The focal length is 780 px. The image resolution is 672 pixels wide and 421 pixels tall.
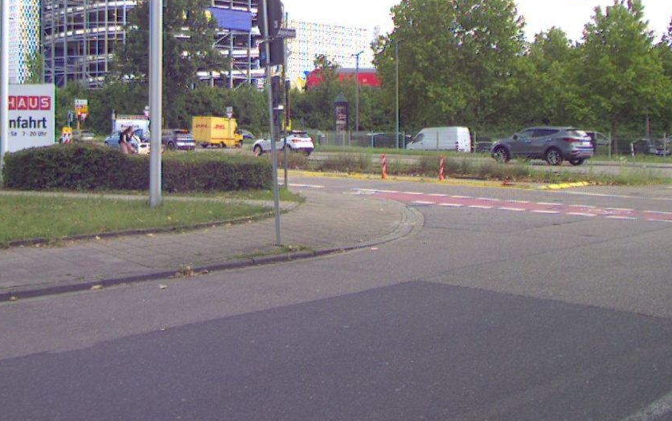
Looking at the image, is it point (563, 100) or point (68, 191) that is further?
point (563, 100)

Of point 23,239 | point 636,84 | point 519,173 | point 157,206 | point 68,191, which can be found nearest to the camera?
point 23,239

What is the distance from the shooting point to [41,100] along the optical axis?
72.3 feet

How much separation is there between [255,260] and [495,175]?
16.0 meters

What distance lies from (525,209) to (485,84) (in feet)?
185

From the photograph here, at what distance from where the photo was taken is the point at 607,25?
71187 mm

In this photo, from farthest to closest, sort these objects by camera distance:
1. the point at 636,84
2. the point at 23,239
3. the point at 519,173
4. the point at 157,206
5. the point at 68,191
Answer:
the point at 636,84, the point at 519,173, the point at 68,191, the point at 157,206, the point at 23,239

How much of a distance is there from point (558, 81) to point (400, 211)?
216 feet

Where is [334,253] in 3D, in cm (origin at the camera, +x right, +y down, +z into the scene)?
(-4, 49, 979)

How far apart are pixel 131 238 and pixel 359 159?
19.8 meters

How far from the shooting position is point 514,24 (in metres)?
72.1

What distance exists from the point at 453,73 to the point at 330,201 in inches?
2183

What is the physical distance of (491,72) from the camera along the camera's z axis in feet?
245

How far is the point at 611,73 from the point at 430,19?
16084 mm

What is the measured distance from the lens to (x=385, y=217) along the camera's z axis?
1350cm

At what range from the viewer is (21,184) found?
1522cm

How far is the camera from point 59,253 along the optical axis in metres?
8.81

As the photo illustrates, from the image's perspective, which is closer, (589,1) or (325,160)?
(325,160)

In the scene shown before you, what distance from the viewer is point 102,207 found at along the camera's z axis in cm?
1168

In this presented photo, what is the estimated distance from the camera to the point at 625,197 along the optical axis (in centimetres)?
1752

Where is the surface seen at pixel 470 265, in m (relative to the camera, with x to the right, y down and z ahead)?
(1.41, 0.55, 8.85)

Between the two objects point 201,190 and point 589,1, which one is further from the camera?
point 589,1

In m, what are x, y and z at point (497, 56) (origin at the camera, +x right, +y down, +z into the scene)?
(13.92, -13.07, 70.79)
